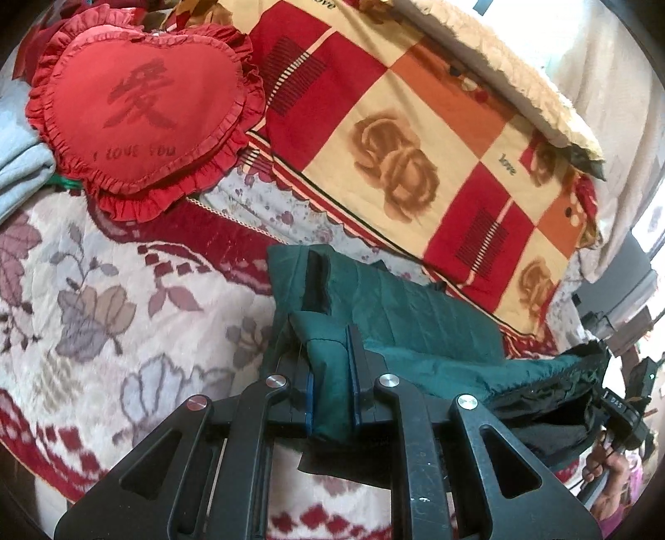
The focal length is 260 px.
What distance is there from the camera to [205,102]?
0.298 m

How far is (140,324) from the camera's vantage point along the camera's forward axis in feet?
0.765

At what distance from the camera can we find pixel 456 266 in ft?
1.578

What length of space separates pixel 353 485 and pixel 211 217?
429 mm

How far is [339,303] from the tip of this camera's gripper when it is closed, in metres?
0.145

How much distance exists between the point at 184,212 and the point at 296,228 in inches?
7.60

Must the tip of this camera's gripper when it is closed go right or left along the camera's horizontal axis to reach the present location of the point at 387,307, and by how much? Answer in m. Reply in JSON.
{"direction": "right", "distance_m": 0.073}

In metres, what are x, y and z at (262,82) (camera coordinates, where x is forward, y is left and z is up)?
(0.348, 0.115, 0.330)

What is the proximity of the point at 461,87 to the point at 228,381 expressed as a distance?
23.26 inches

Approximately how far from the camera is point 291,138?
37.4cm

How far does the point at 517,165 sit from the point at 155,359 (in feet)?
2.323

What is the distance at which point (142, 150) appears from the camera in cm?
25.8

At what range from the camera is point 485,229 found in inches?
18.77

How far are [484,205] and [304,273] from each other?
1.334ft

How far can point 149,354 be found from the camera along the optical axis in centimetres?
21.4

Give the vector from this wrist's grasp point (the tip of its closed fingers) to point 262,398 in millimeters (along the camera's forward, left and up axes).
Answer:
(-59, 21, -5)

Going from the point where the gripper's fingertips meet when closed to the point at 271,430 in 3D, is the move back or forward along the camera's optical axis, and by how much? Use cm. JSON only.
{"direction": "back", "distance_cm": 6.2}

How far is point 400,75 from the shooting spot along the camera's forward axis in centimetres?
33.9

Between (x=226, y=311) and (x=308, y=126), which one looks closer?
(x=226, y=311)

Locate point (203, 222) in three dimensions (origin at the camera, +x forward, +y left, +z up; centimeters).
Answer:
(37.7, 20.3, 8.0)

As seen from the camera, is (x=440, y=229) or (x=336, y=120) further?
(x=440, y=229)

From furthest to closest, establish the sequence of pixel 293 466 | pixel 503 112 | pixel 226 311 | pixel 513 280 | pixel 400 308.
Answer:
pixel 513 280, pixel 503 112, pixel 400 308, pixel 226 311, pixel 293 466

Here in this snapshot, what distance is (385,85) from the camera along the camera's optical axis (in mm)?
352

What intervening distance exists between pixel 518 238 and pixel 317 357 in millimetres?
615

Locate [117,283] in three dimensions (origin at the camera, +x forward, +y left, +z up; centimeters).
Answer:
(25.2, 27.7, -1.5)

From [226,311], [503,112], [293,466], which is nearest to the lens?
[293,466]

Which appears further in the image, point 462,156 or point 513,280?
point 513,280
